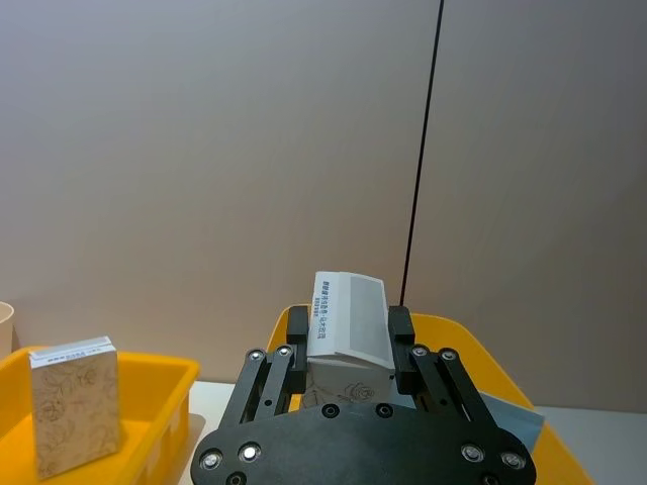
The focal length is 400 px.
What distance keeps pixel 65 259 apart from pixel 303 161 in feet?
0.994

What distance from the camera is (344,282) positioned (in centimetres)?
17.9

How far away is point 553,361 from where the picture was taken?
49.9 centimetres

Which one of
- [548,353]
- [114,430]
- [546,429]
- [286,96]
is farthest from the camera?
[548,353]

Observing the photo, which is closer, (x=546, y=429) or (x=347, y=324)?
(x=347, y=324)

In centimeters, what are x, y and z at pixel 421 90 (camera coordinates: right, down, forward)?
(10.4, -16.5, 43.0)

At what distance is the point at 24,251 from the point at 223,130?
0.275 meters

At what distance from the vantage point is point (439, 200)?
0.455 m

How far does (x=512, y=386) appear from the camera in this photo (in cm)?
32.4

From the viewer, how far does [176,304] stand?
476mm

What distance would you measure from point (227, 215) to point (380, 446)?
1.241 feet

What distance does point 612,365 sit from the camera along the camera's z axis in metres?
0.500

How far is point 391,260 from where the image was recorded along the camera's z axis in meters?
0.469

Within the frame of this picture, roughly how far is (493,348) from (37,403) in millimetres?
474

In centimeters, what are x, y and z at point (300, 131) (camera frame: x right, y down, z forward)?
(-2.7, -12.2, 43.8)

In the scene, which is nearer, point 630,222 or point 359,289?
point 359,289

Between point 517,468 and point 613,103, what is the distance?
1.567 feet

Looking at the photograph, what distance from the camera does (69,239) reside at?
45.7 centimetres

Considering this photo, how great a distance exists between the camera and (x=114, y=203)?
44.9cm

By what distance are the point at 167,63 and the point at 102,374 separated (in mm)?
316

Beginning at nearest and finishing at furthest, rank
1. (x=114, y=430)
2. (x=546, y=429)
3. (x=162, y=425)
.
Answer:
(x=546, y=429) < (x=162, y=425) < (x=114, y=430)

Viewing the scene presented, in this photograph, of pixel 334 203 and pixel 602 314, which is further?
pixel 602 314

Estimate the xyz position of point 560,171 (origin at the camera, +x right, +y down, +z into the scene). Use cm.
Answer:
(26.8, -8.1, 44.8)
